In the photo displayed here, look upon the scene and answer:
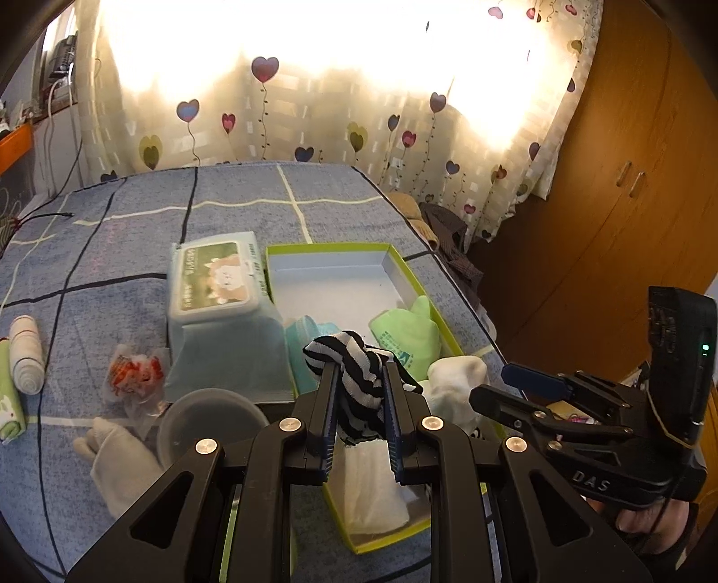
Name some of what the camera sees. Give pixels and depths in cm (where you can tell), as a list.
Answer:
- white glove (121, 458)
- green-rimmed box (336, 281): 30.9 cm
- black-and-white striped sock (359, 381): 11.0 cm
- snack packet (135, 372): 15.2 cm
- grey round lid (211, 422): 13.1 cm

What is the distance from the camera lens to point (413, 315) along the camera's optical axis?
0.27 m

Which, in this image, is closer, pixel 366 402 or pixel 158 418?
pixel 366 402

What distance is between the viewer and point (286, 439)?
0.07 m

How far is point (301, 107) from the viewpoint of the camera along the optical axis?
0.48 metres

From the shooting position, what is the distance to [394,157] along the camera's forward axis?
2.230 feet

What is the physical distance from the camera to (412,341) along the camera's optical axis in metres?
0.25

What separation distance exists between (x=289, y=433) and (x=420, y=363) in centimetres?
17.8

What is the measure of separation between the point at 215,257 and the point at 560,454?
0.841ft

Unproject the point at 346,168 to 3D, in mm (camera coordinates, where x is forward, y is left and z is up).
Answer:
(538, 22, 281)

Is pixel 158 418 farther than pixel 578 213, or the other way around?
pixel 578 213

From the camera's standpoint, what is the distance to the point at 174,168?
40.5 centimetres

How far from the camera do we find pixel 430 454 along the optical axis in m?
0.07

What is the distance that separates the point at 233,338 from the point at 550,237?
0.97 meters

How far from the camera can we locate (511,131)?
63.1cm

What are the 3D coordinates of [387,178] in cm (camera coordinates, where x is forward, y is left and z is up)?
(72.7, -8.5, 34.8)

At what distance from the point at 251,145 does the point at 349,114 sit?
240mm

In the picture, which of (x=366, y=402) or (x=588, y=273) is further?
(x=588, y=273)
